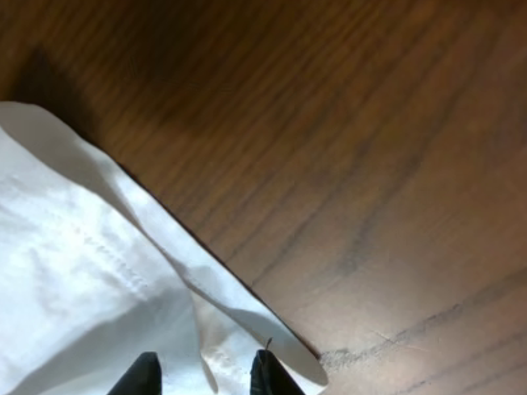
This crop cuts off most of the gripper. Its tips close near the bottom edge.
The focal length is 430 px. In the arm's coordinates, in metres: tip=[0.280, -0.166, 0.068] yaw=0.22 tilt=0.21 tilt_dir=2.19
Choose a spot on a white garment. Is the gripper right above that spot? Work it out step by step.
White garment: at (62, 281)
Spot straight below the gripper: (223, 269)
Gap right in the image ≈ -0.062 m
Gap up in the image ≈ -0.003 m
Image right, in the arm's axes = (cos(yaw), sin(yaw)) = (cos(0.22), sin(0.22)) = (0.976, 0.218)
Image up, in the arm's axes = (-sin(yaw), cos(yaw)) = (-0.218, 0.976)
Move = gap right · image right + gap up · image up = -0.062 · (0.976, 0.218) + (-0.003) · (-0.218, 0.976) = (-0.060, -0.016) m
New position = tip + move = (0.280, -0.166) + (-0.060, -0.016) = (0.220, -0.182) m
Distance to move = √((-0.060)² + (-0.016)²) = 0.062 m
Lined up (within 0.02 m)? 0.062 ≥ 0.02, so no
